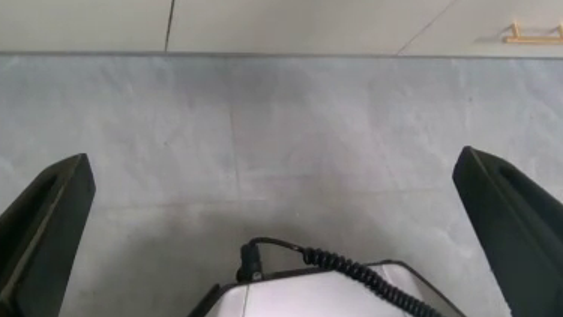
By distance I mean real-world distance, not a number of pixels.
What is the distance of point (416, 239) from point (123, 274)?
0.529 m

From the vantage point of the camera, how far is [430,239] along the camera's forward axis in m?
0.934

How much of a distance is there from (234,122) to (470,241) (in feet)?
1.656

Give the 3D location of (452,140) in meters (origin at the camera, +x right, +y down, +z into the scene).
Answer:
(0.341, -0.035, 1.019)

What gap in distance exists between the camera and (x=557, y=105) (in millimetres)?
1128

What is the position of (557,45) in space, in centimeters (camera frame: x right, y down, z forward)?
(53.6, -21.8, 101.6)

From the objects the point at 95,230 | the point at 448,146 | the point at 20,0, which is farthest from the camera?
the point at 448,146

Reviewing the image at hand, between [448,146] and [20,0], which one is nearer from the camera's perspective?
[20,0]

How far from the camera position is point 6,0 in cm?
59.5

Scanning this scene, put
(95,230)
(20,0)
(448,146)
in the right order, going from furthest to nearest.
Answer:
(448,146)
(95,230)
(20,0)

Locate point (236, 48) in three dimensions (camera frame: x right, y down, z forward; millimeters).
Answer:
(-75, -179, 813)

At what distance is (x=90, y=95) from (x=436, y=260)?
0.685 metres

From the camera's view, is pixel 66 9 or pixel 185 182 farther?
pixel 185 182

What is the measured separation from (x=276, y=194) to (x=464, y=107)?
45.4 centimetres

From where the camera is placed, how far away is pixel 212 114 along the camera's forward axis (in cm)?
87.8

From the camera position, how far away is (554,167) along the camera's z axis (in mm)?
1077

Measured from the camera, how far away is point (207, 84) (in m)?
0.888

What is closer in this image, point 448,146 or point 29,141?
point 29,141

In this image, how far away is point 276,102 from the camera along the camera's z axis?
92.2 centimetres

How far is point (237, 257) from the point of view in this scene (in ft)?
2.689

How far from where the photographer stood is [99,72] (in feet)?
2.734

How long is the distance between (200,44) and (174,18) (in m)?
0.089

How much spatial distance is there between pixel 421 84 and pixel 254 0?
473mm
